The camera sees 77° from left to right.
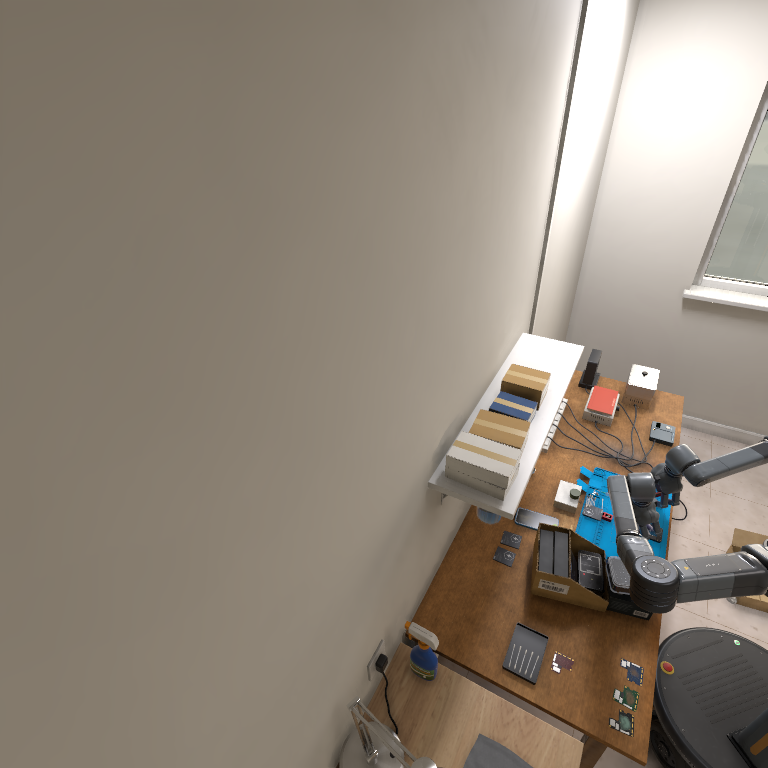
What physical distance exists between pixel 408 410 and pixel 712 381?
289.4cm

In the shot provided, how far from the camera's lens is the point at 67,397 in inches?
14.79

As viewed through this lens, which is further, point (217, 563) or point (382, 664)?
point (382, 664)

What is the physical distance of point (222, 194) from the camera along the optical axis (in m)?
0.454

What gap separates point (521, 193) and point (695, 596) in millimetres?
1150

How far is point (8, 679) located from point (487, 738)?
127.1 cm

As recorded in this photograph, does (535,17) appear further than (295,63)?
Yes

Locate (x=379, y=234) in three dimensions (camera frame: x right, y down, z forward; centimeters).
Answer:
(-0.7, -22.9, 73.1)

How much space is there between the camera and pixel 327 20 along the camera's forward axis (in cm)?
51.4

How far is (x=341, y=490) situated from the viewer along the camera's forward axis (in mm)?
854

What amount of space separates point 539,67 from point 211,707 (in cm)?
150.4

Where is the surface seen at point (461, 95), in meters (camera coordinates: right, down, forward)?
(0.139, -0.516, 0.852)

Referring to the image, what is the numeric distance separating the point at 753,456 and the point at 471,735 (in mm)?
1255

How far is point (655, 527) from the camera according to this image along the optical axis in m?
1.623

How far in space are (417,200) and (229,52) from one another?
17.21 inches

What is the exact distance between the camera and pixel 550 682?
1384 mm

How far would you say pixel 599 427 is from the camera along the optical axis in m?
2.250

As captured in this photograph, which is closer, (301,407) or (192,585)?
(192,585)

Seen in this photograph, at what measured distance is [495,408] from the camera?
1463 mm

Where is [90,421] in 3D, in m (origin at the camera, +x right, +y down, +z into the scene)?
(-0.245, 0.031, 0.398)

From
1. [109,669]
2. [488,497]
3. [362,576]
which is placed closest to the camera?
[109,669]

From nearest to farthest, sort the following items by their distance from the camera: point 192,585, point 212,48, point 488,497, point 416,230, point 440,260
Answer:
point 212,48
point 192,585
point 416,230
point 440,260
point 488,497

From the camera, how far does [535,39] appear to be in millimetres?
1121
